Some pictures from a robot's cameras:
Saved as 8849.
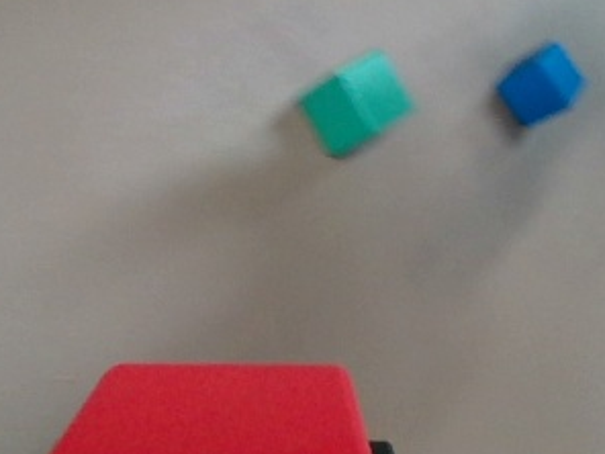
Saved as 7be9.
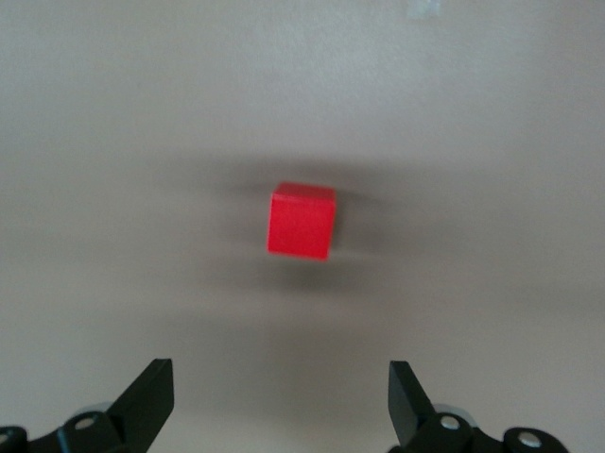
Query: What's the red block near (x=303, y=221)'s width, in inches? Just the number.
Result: 2.0
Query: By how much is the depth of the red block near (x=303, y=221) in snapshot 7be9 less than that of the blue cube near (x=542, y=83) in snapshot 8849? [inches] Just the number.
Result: 16.6
